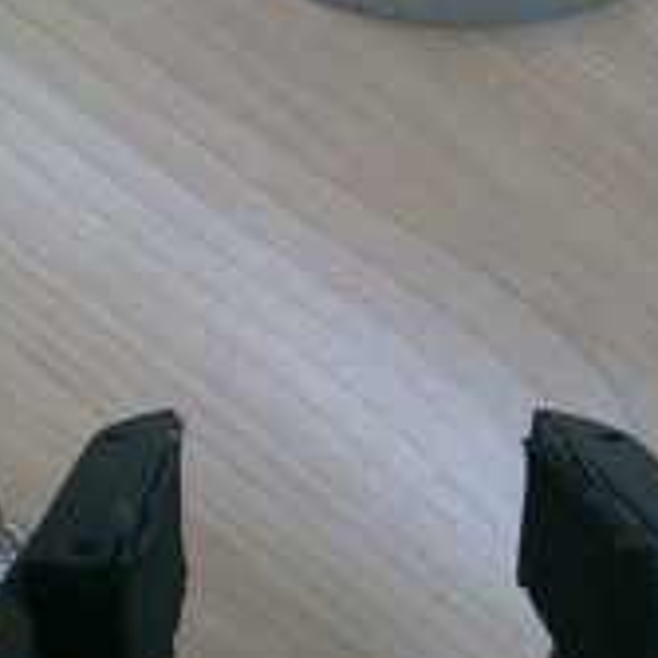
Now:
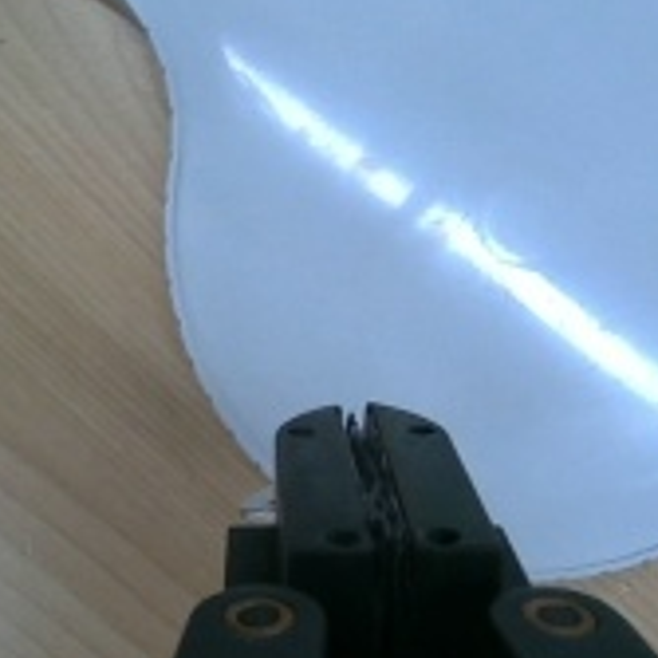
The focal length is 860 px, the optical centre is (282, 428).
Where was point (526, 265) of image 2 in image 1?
out of view
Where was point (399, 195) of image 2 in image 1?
out of view
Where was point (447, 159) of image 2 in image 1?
out of view
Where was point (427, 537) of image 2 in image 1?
on the gripper
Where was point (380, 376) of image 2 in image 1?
out of view
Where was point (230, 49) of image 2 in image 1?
out of view
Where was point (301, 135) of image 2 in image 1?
out of view
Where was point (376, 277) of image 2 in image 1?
out of view
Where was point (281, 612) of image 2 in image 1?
on the gripper
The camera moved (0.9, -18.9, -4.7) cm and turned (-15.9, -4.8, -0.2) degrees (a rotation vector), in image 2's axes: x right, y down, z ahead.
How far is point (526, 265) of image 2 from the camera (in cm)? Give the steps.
Same point in image 1: out of view, so can't triangulate
Depth: about 20.2 cm
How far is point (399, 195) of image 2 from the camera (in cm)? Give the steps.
Same point in image 1: out of view, so can't triangulate
Depth: about 20.4 cm
